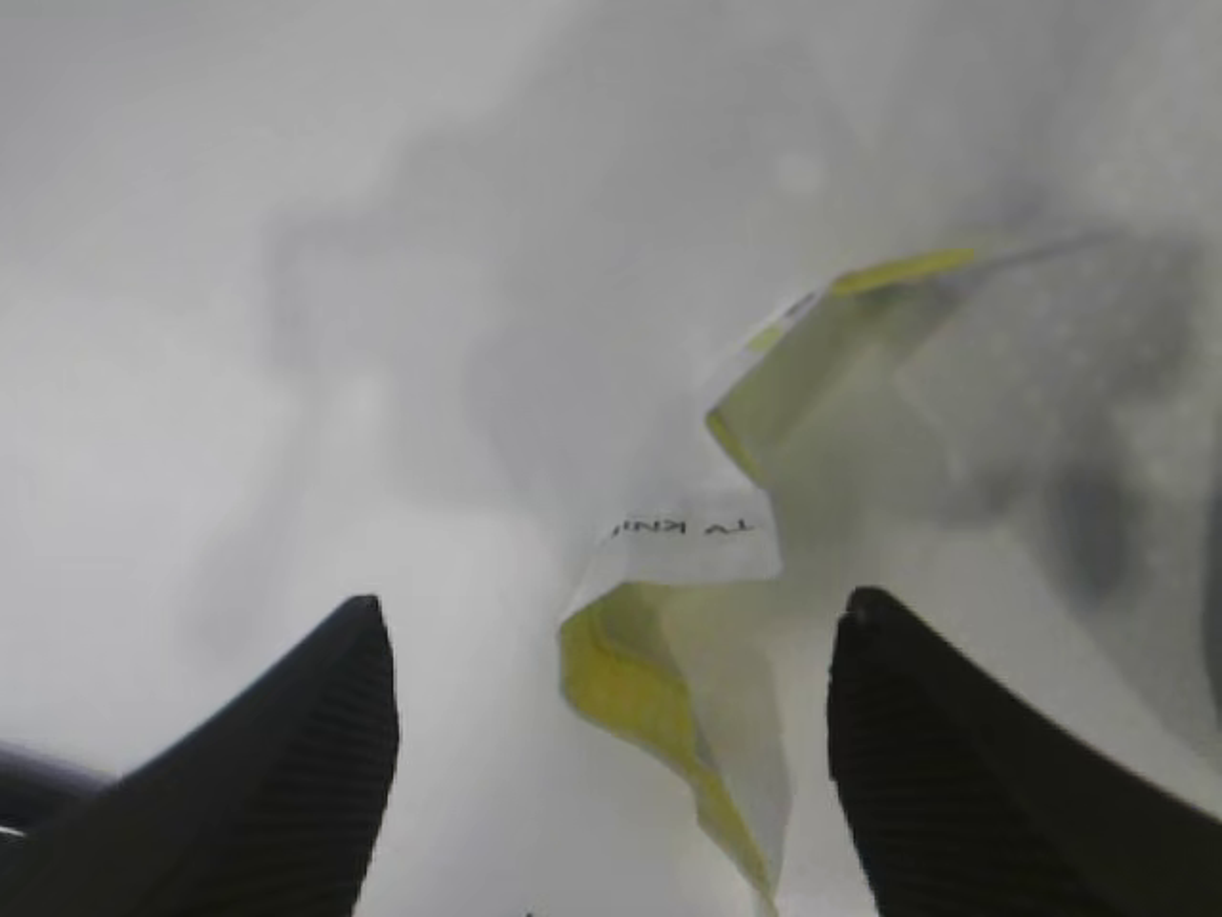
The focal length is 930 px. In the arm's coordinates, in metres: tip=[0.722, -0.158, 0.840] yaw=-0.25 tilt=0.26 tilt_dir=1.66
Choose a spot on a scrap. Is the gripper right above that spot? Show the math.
Scrap: pixel (699, 541)
Spot straight below the gripper: (621, 528)
Offset right in the image ≈ 0.013 m
Offset up in the image ≈ -0.003 m
Image right, in the arm's axes = (cos(yaw), sin(yaw)) = (cos(-0.25), sin(-0.25)) = (0.969, -0.247)
Image up, in the arm's axes = (-sin(yaw), cos(yaw)) = (0.247, 0.969)
Move = offset right · image right + offset up · image up = 0.013 · (0.969, -0.247) + (-0.003) · (0.247, 0.969) = (0.012, -0.006) m
Goal = tip + move = (0.722, -0.158) + (0.012, -0.006) = (0.734, -0.164) m
Length of the move = √(0.012² + (-0.006)²) = 0.013 m
Lined up (within 0.02 m)? 0.013 < 0.02, so yes
